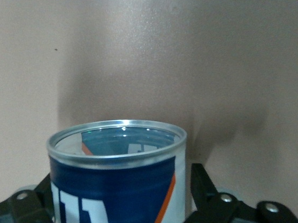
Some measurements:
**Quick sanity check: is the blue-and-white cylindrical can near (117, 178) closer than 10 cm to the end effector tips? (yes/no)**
yes

